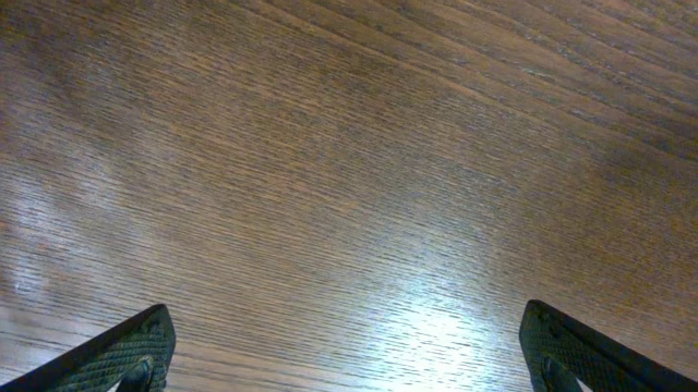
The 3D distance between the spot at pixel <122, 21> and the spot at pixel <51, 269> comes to 10.4 cm.
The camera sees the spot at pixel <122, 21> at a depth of 11.4 cm.
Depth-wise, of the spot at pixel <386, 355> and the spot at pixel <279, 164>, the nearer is the spot at pixel <279, 164>.
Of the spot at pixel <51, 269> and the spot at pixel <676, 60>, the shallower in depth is the spot at pixel <676, 60>.
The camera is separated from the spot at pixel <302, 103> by 12.5 cm.
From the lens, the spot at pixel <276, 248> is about 14.4 cm away.
